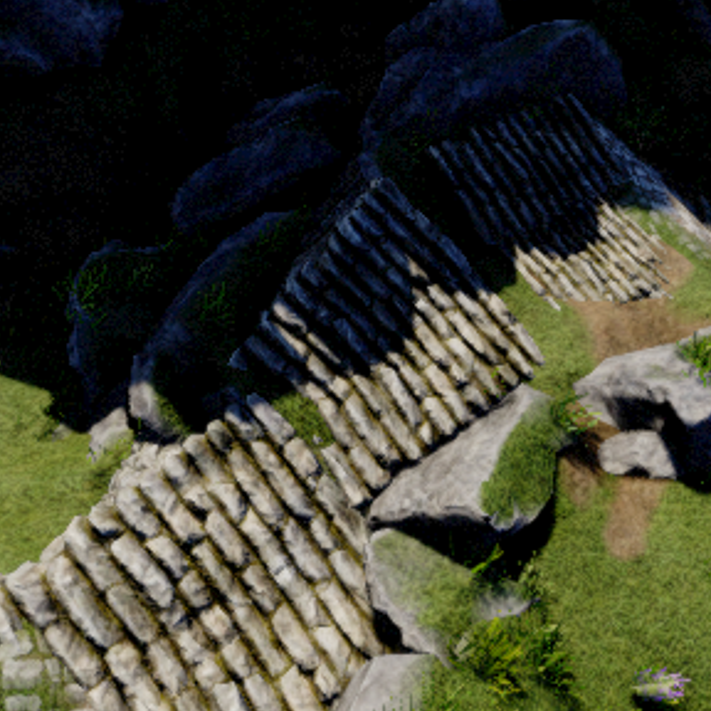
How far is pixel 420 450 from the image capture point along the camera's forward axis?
38.7 ft

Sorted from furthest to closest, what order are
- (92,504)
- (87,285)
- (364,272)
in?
(87,285)
(364,272)
(92,504)

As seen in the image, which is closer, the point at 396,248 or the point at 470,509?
the point at 470,509

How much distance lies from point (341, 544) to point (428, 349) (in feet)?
10.5

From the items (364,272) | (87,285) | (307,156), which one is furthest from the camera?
(307,156)

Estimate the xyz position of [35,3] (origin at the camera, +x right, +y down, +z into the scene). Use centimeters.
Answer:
(-596, -663, 1422)

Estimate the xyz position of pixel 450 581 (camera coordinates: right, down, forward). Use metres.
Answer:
(1.22, 2.67, 10.32)

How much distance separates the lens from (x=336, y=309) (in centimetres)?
1206

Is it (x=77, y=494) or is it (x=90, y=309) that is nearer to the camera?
(x=77, y=494)

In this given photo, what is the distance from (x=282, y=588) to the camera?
10.4 meters

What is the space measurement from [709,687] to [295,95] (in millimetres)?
12739

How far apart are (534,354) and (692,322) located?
3155 mm

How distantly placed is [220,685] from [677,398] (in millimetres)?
6951

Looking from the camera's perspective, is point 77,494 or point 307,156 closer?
point 77,494

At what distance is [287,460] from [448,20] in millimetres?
9694

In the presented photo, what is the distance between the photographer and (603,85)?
1686 centimetres

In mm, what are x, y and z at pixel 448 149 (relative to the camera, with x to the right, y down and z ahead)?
(1770, -3942, 14370)

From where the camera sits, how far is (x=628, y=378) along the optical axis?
11.8 meters

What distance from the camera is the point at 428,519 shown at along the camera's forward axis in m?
10.6

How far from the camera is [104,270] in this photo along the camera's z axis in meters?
13.0

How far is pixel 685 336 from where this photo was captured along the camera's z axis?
13188 mm

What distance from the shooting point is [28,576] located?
9634 mm

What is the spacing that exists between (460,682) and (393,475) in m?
3.23
